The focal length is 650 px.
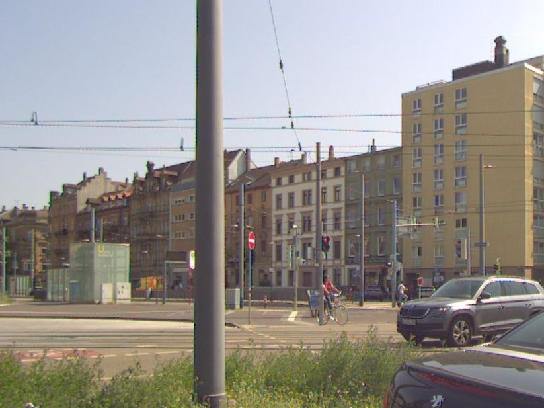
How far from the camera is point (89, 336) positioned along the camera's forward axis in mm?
16924

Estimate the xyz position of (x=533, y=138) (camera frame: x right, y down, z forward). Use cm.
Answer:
(2704, -660, 6556)

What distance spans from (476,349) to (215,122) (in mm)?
3773

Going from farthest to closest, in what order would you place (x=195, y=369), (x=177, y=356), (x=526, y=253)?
1. (x=526, y=253)
2. (x=177, y=356)
3. (x=195, y=369)

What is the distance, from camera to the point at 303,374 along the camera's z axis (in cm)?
740

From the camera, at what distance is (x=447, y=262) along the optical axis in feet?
226

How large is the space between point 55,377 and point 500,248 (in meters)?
63.0

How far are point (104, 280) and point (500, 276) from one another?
127 feet

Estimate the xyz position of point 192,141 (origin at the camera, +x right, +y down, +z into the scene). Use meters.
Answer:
(-0.71, -0.54, 6.21)

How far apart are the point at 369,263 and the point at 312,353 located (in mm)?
71476

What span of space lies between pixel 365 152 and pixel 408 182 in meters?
7.87

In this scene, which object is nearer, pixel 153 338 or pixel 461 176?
pixel 153 338

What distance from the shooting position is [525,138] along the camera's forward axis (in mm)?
64068

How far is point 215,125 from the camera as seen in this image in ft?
20.4

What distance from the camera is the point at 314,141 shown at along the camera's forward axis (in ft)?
99.7

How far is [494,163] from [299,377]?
62367 mm

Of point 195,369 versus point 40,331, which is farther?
point 40,331

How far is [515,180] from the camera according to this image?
63.4m

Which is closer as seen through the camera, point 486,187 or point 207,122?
point 207,122

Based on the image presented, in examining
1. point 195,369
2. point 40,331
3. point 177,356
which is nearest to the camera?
point 195,369

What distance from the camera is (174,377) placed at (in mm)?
7510

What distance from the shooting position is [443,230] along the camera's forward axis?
69.6m

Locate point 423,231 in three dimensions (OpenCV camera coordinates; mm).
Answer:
(16963, 2945, 71631)
